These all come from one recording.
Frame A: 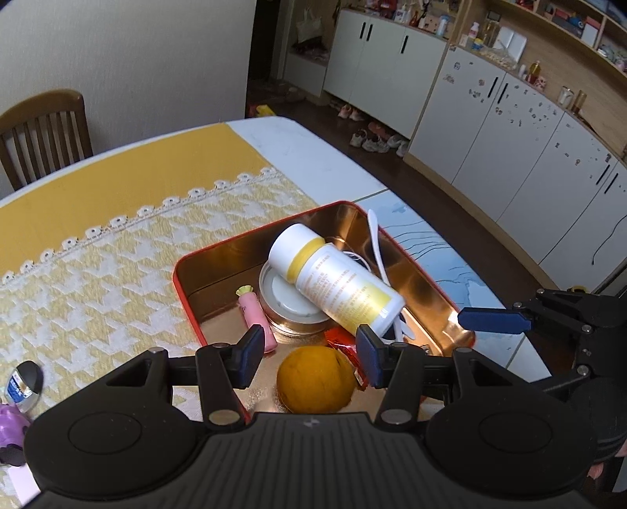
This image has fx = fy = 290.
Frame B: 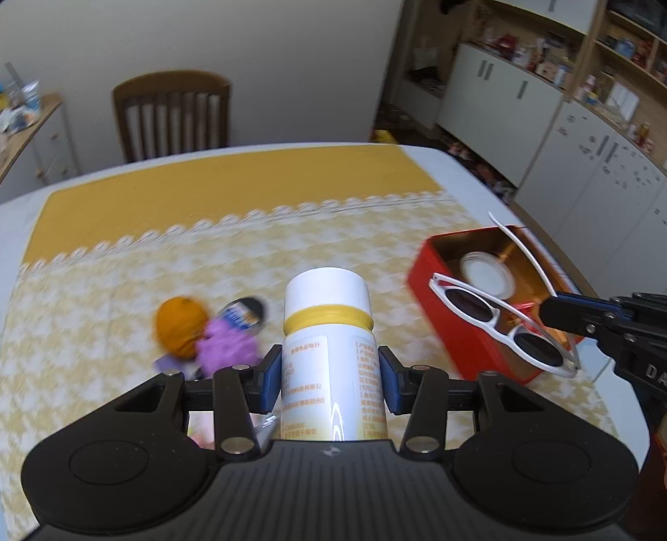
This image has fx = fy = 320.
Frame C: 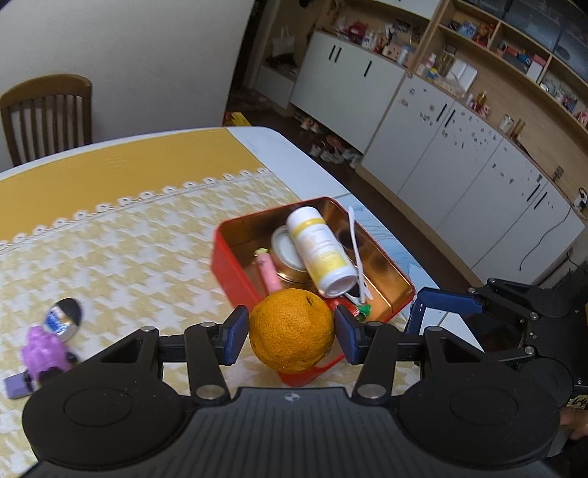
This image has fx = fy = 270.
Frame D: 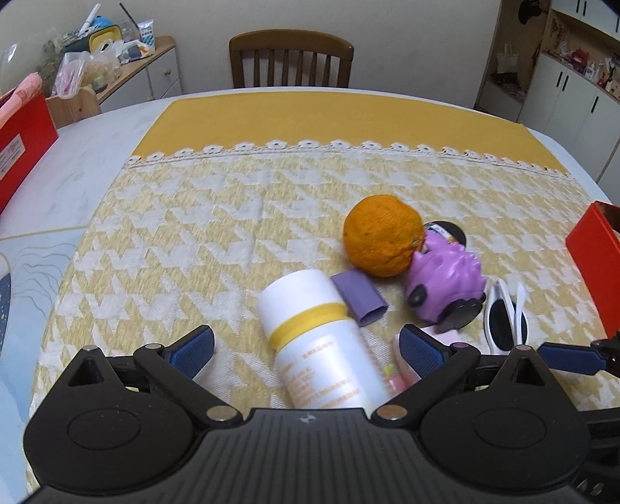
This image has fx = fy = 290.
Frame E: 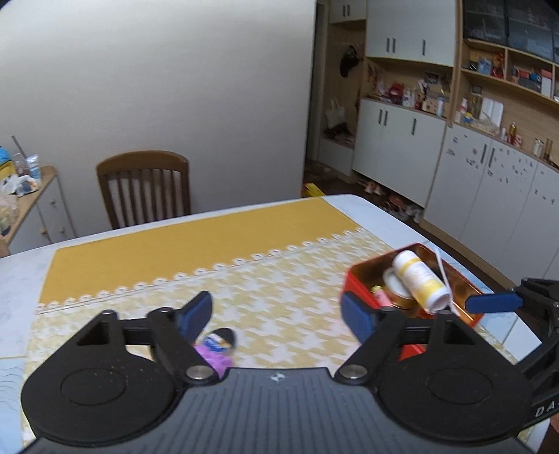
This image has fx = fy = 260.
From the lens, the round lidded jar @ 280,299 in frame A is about 24.0cm away.
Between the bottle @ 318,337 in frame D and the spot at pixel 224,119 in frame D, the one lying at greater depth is the spot at pixel 224,119 in frame D.
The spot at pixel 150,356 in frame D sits 8.4cm from the camera.
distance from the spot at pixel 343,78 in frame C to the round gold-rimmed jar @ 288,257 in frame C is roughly 217.9cm
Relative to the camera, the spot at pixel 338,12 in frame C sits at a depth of 184.6cm.
